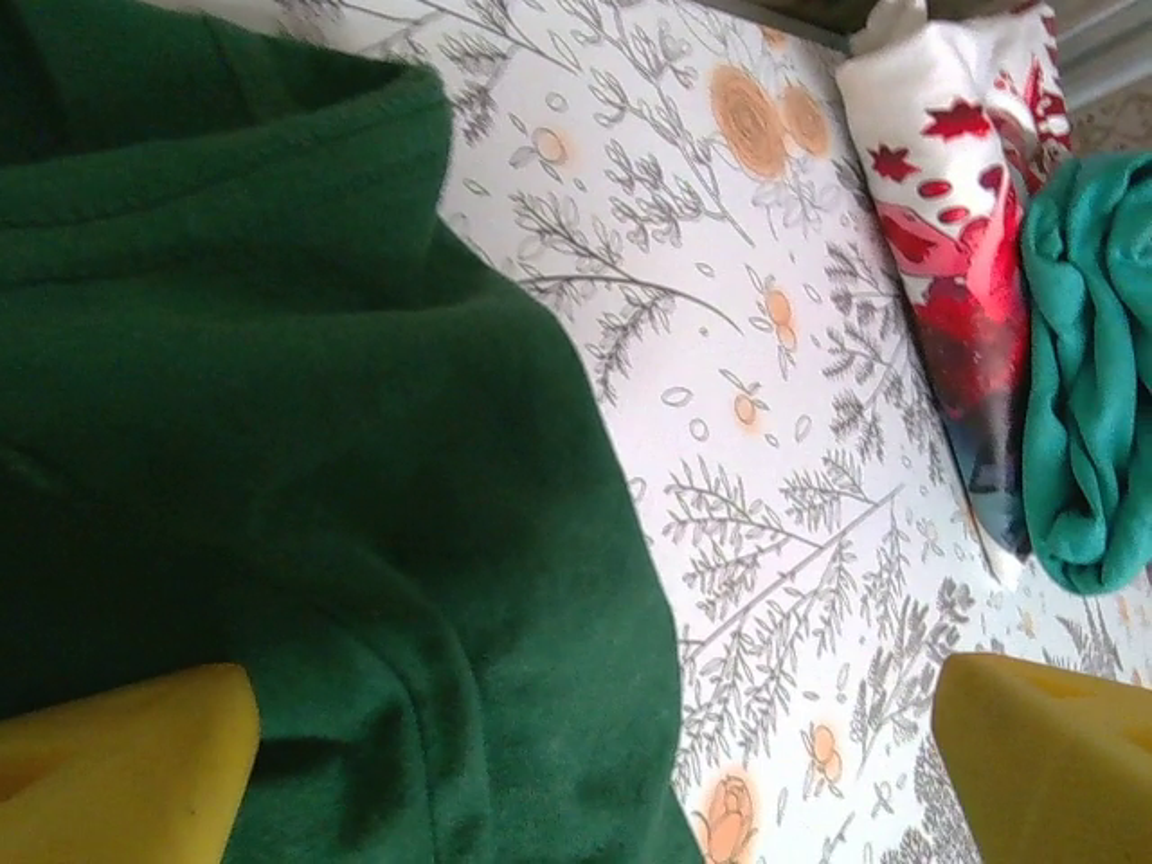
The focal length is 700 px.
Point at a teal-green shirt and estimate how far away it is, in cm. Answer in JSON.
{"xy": [1088, 396], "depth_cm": 25.2}
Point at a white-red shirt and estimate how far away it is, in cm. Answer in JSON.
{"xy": [954, 270], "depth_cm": 25.7}
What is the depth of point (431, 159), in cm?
12.6
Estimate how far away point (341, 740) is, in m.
0.099
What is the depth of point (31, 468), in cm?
8.3
